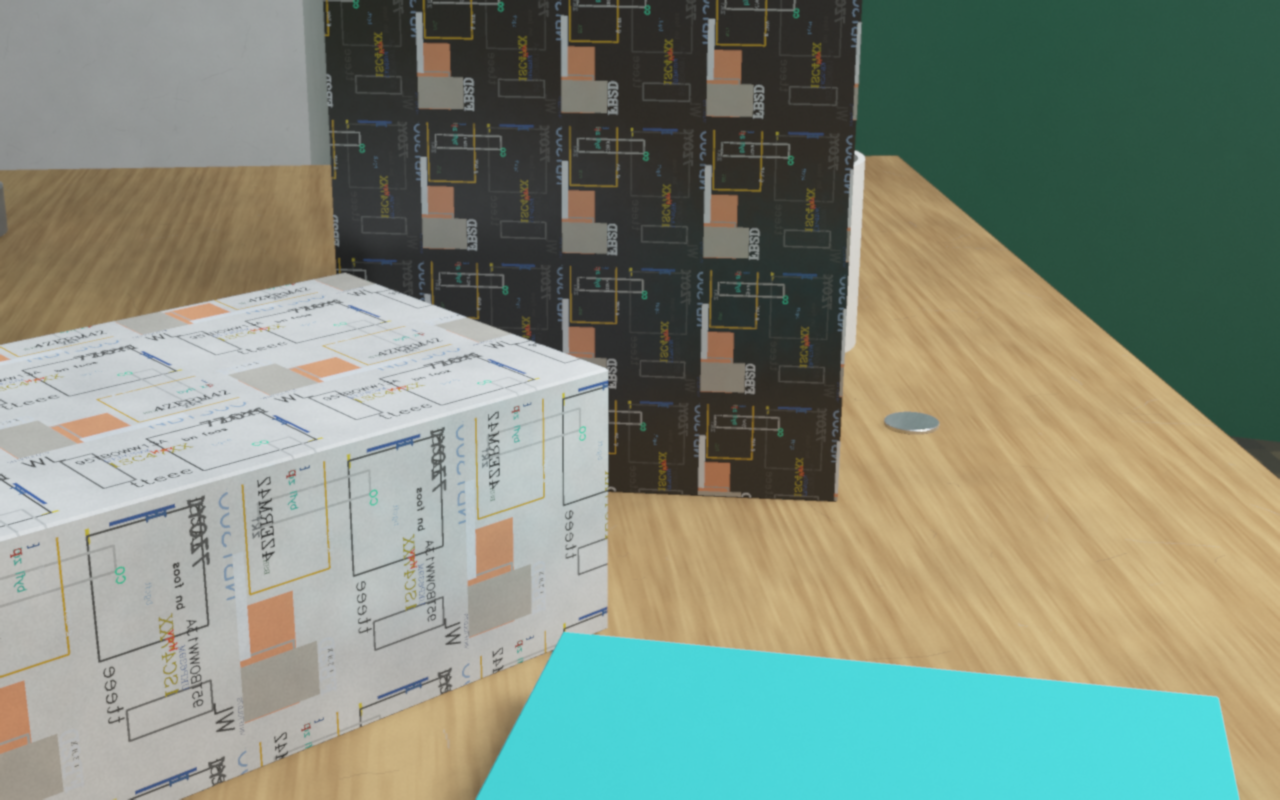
depth from camera for the coin located at (911, 423)
In millimetres, please. A rough figure will do. Answer: About 799mm
Please give distance of the coin located at (911, 423) from pixel (726, 474). In millimetres, please. A rough figure will do. Answer: About 118mm
How far away from the viewer does pixel (862, 263) sit in millimetres? A rough figure will do. Answer: About 1055mm
How far is pixel (726, 474) from me, looking through this camera in millimetres? A rough figure will do. Answer: About 719mm
